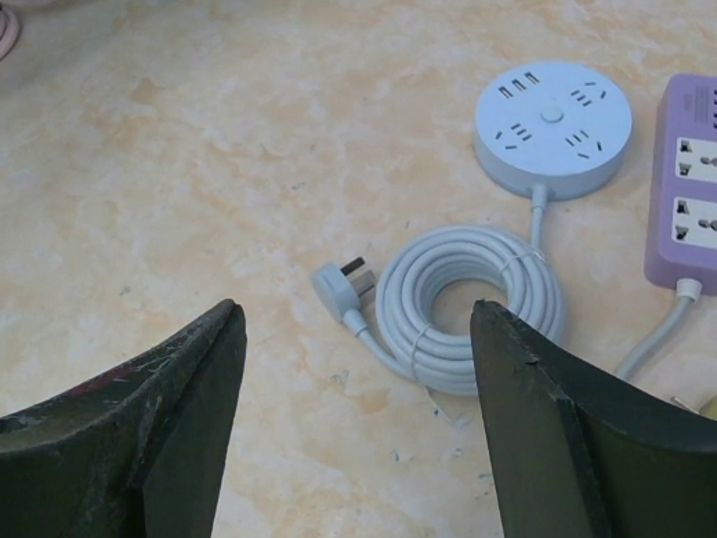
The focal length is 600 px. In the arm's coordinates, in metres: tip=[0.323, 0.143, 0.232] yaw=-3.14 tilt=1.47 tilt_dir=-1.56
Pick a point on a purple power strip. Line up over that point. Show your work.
Purple power strip: pixel (696, 239)
Spot straight below the gripper: (406, 491)
Error right in the image ≈ 0.180 m
Error up in the image ≈ 0.129 m
Image right, in the arm's axes = (cos(yaw), sin(yaw)) = (cos(-3.14), sin(-3.14)) = (-1.000, -0.002)
Image up, in the arm's axes = (-sin(yaw), cos(yaw)) = (0.002, -1.000)
Move = error right × image right + error up × image up = 0.180 × (-1.000, -0.002) + 0.129 × (0.002, -1.000) = (-0.180, -0.129) m
Target = tip + move = (0.323, 0.143) + (-0.180, -0.129) = (0.143, 0.014) m
Length of the move = √((-0.180)² + (-0.129)²) = 0.221 m
Lined up before the move (within 0.02 m)? 0.221 ≥ 0.02, so no
